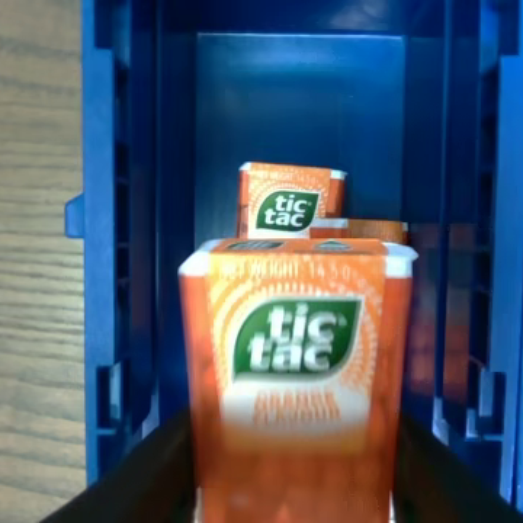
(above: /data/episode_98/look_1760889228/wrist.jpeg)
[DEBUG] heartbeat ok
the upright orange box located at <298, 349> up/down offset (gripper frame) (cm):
3 up
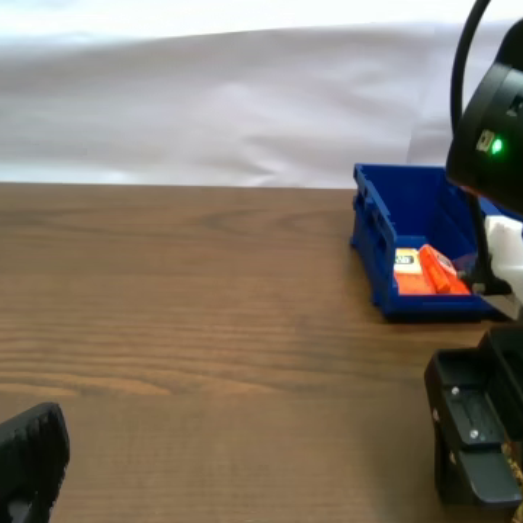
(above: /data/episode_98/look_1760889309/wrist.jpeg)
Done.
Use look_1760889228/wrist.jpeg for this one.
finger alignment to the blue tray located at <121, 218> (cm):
4 to the left, then 4 up
